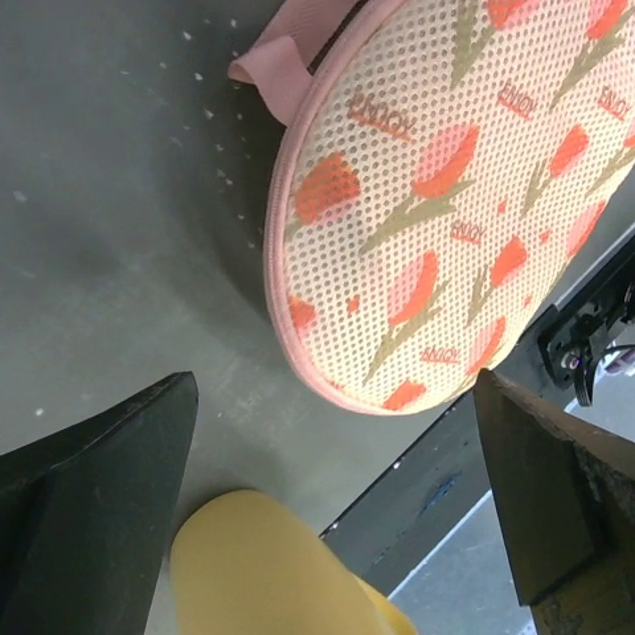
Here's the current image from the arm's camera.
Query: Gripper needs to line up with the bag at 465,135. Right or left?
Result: Right
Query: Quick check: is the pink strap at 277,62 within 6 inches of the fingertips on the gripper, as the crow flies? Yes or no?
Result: Yes
